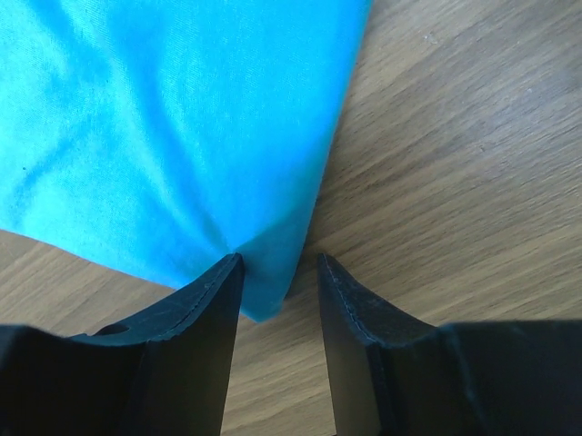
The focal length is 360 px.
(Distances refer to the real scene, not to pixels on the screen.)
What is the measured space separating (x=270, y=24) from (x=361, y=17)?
0.096ft

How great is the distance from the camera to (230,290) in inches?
4.80

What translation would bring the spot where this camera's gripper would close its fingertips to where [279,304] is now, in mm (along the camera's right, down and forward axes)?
(0, 21, 11)

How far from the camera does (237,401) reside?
192mm

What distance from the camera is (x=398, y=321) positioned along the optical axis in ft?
0.26

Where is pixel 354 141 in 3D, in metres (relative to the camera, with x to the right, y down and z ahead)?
(0.022, -0.030, 0.130)

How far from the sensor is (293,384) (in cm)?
18.0

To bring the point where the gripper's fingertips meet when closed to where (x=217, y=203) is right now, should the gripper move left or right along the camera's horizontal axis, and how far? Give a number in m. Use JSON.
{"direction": "left", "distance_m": 0.025}

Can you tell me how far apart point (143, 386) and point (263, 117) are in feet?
0.32

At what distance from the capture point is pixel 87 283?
0.18 m

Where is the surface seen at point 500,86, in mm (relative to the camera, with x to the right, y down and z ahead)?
(68, -45, 115)

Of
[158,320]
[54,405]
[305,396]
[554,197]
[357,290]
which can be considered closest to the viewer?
[54,405]

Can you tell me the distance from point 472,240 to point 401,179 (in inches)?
1.44

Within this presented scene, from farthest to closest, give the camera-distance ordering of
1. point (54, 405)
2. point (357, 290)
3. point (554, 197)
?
point (554, 197) → point (357, 290) → point (54, 405)

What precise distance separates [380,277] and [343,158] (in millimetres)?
52

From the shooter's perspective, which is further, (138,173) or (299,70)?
(138,173)

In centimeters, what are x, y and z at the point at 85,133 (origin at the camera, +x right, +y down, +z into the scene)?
(-8.3, -3.6, 14.1)

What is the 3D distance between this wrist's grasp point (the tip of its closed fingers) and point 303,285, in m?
0.02

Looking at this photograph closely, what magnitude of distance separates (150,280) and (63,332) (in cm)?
7.9

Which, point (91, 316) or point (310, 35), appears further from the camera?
point (91, 316)

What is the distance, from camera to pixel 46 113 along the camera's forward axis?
141 millimetres

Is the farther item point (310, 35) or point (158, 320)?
point (310, 35)

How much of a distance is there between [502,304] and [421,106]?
0.09m

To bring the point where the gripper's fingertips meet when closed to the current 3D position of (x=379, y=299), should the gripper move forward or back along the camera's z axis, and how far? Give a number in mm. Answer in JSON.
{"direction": "back", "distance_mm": 54}

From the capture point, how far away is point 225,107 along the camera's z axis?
129 mm

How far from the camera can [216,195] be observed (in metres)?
0.14

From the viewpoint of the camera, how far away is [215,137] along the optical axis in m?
0.13
